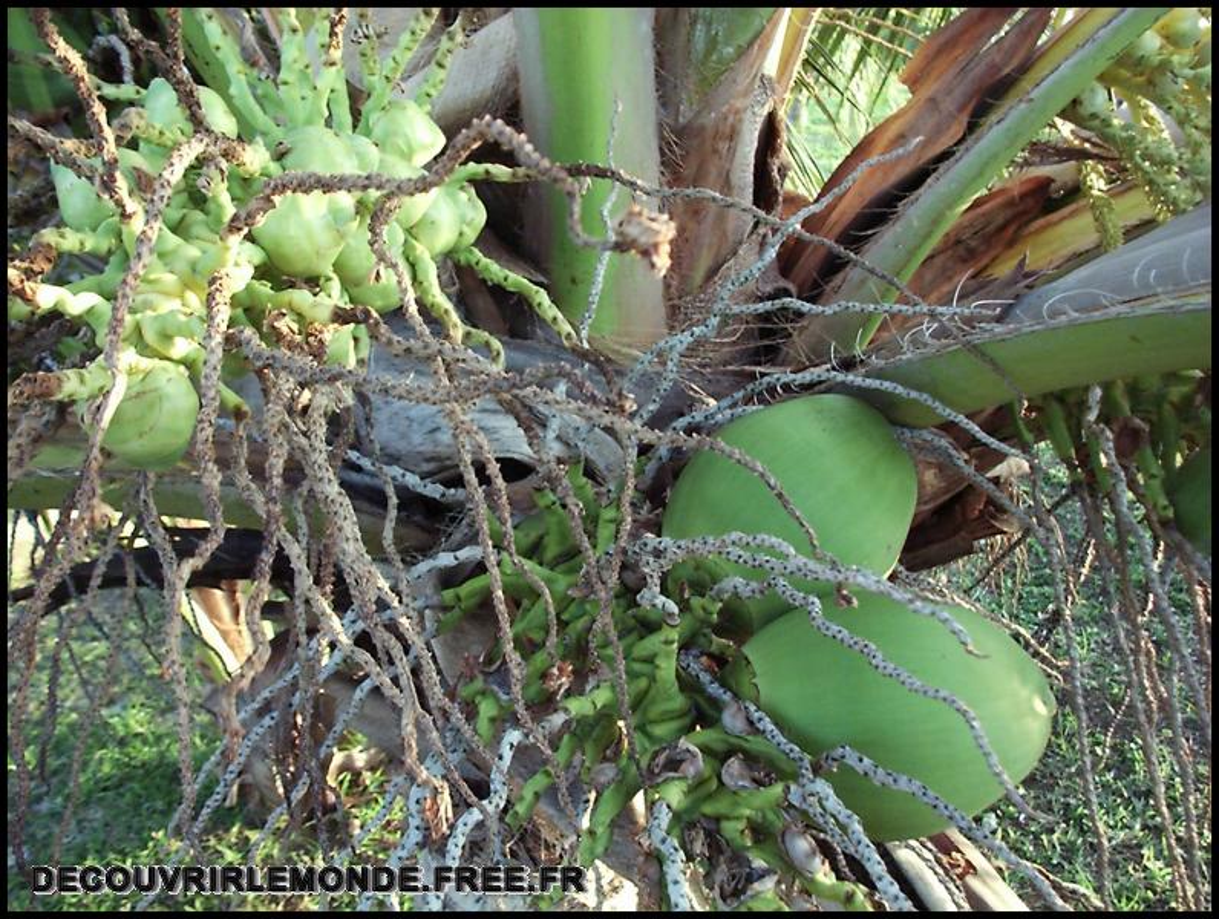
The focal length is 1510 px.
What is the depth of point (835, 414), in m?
1.107
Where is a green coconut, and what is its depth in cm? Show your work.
Position in the image: (896, 714)
Endpoints: (734, 662), (1043, 745)
Size in the image = √((1043 − 734)² + (745 − 662)²) = 320 px
Real size ≈ 22.0 cm
Depth = focal length × real size / size in the image = 1510 × 22.0 / 320 = 103.8 cm
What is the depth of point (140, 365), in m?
0.861
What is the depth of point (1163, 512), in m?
1.084
